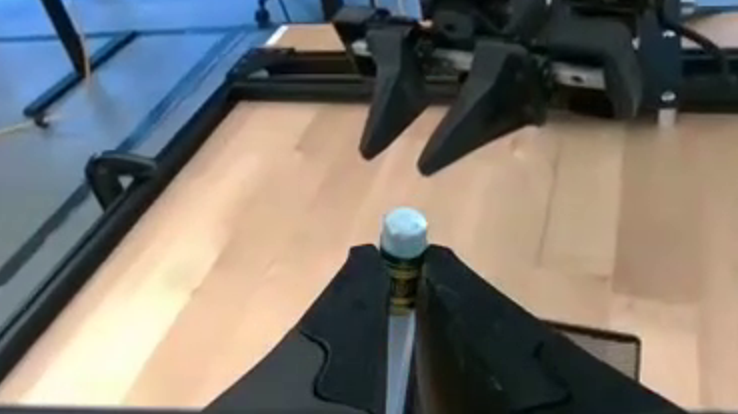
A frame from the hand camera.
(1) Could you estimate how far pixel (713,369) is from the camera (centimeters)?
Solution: About 37.0 centimeters
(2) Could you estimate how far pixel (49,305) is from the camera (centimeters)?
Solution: About 47.4 centimeters
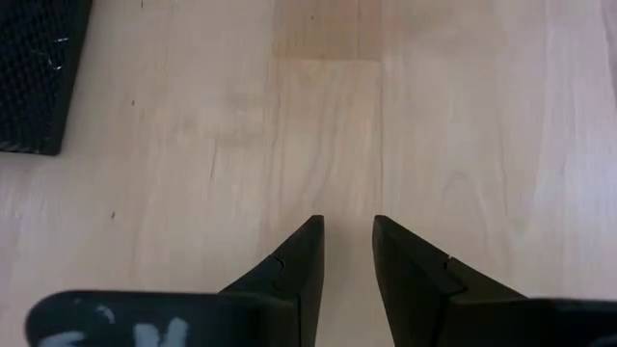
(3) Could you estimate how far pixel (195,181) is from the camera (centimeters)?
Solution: About 12.4 centimeters
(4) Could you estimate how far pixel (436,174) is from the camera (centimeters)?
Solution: About 12.3 centimeters
